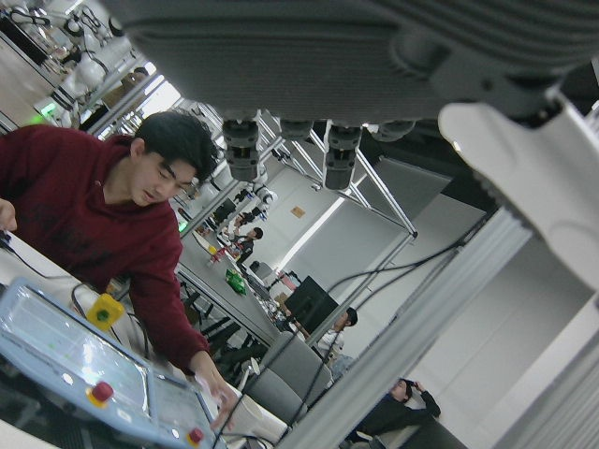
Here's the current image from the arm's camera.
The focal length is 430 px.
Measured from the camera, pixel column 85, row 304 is 1.063 meters away.
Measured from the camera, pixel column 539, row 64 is 0.072 meters away.
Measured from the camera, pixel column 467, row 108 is 0.095 meters away.
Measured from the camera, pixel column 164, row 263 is 1.259 meters away.
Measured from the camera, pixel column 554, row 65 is 0.072 meters away.
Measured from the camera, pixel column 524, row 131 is 0.093 meters away.
